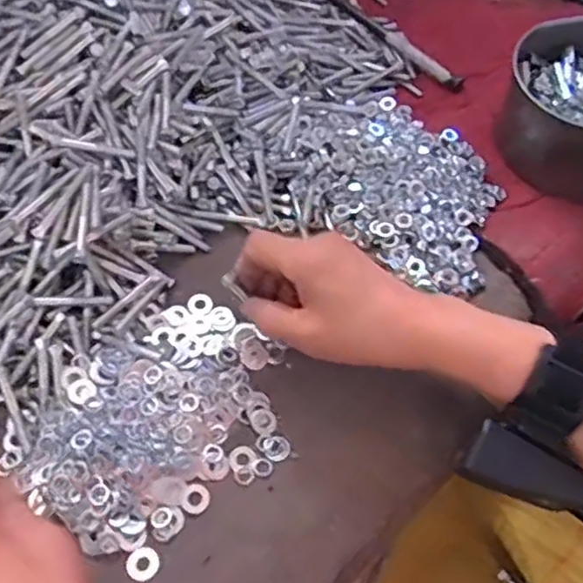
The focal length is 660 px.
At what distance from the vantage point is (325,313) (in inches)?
14.92

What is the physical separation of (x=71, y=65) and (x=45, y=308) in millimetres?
191

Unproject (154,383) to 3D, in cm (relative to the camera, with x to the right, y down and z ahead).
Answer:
(-8.7, 5.8, 42.3)

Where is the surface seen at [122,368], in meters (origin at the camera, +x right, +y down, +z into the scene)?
(-0.109, 0.049, 0.427)

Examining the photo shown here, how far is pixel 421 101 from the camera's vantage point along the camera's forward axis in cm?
61.7

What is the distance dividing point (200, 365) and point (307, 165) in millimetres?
182

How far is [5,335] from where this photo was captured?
0.43 meters

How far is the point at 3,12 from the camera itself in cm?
50.0

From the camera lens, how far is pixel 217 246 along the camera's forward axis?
0.51 meters

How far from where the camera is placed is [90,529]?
1.245ft

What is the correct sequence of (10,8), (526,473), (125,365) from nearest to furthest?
(526,473) → (125,365) → (10,8)

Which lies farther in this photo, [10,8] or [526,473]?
[10,8]

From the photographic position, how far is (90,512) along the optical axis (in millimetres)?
382

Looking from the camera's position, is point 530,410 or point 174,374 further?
point 174,374

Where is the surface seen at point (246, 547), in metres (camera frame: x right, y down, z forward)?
(-0.026, 0.147, 0.388)

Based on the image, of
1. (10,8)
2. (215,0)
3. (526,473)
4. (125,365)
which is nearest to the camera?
(526,473)

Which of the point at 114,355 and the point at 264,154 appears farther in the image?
the point at 264,154

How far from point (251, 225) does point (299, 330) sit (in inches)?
5.94

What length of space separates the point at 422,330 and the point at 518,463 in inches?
3.50

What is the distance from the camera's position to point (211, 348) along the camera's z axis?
1.492 feet

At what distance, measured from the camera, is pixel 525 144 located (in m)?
0.53

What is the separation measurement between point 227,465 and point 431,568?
21.5 centimetres

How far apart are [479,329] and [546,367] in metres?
0.04
